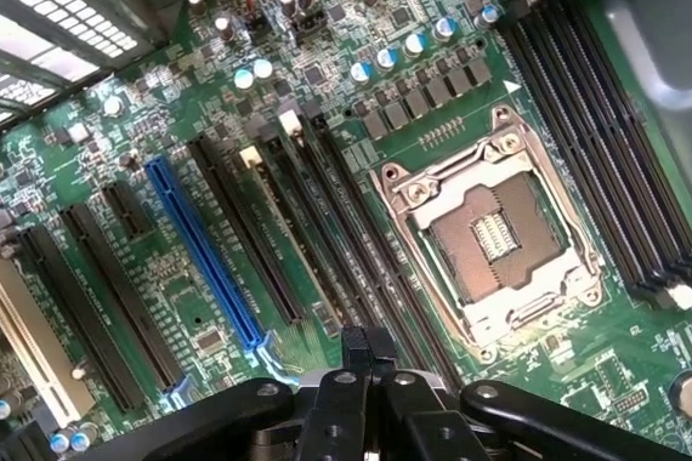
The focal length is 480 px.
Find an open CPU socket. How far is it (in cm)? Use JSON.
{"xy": [492, 239], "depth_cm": 21.5}
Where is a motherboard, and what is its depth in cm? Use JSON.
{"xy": [305, 140], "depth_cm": 20.3}
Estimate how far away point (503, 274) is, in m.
0.215
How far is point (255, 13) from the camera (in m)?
0.188
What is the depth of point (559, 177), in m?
0.216
